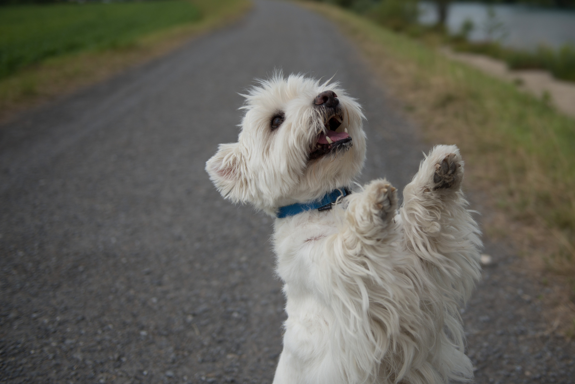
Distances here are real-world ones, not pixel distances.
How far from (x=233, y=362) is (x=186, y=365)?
0.34m

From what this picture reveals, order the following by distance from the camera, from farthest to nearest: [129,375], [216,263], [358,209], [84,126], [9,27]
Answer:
[9,27]
[84,126]
[216,263]
[129,375]
[358,209]

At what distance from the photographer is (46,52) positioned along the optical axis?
11.8 meters

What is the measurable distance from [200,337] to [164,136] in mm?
4512

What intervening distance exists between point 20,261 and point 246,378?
2.59 metres

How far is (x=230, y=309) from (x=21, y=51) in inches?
508

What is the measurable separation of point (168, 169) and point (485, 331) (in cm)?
451

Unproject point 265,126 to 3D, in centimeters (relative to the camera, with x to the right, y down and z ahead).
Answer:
(-13, -39, 212)

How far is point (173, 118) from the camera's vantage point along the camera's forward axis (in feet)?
23.6

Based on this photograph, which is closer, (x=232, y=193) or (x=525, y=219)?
(x=232, y=193)

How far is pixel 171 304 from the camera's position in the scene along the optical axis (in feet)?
10.3

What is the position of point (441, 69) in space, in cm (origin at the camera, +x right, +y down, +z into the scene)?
(348, -278, 812)

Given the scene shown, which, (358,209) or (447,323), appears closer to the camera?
(358,209)

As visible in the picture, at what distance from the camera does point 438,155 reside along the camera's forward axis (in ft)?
5.99

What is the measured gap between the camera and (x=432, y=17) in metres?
29.8

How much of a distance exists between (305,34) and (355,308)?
1598 centimetres

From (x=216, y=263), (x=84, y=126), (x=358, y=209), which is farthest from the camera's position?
(x=84, y=126)

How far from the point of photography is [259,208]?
2.31 metres

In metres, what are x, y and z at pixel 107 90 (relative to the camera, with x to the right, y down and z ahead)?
(-4.22, -2.38, 8.38)

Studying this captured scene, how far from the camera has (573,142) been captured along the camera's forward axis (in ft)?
16.5

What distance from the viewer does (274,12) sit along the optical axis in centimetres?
2531

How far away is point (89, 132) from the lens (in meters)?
6.36

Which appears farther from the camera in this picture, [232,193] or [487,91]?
[487,91]
